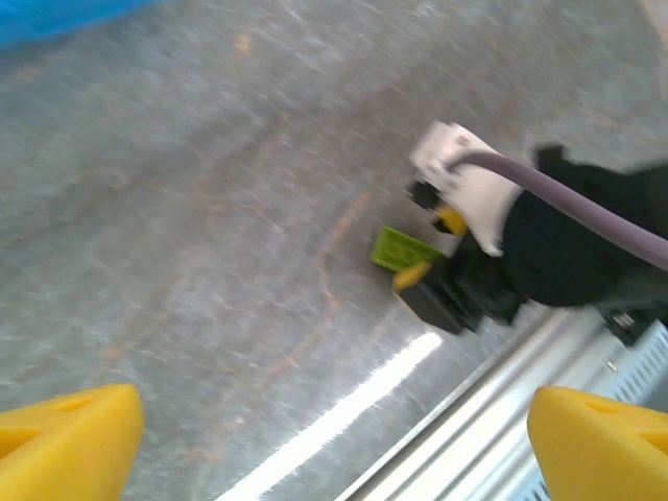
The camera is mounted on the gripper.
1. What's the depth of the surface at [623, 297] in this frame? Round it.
Somewhere near 0.15 m.
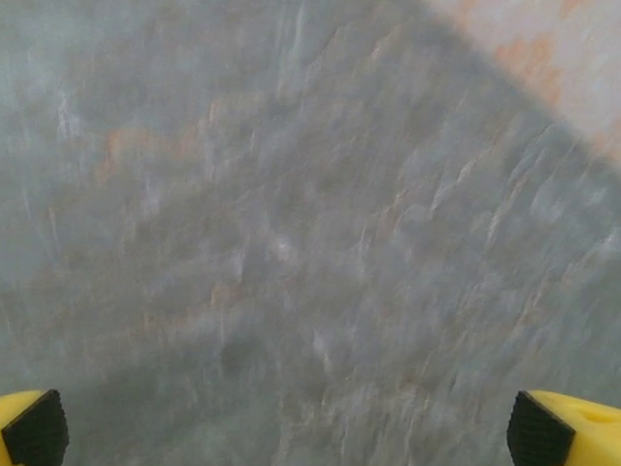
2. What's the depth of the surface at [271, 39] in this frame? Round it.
Somewhere near 0.25 m.
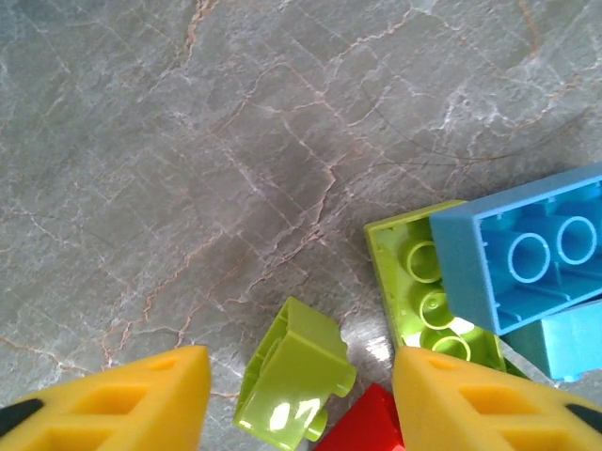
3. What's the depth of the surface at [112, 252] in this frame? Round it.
Somewhere near 0.13 m.
